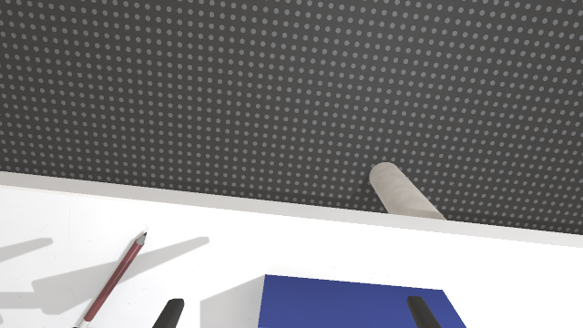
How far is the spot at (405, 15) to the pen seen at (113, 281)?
0.820 meters.
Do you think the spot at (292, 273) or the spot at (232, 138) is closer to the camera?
The spot at (292, 273).
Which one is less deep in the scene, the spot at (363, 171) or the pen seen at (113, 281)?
The pen seen at (113, 281).
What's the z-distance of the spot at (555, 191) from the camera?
0.918 meters.
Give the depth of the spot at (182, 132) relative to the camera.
0.874 meters.
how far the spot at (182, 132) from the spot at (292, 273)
0.697 meters.
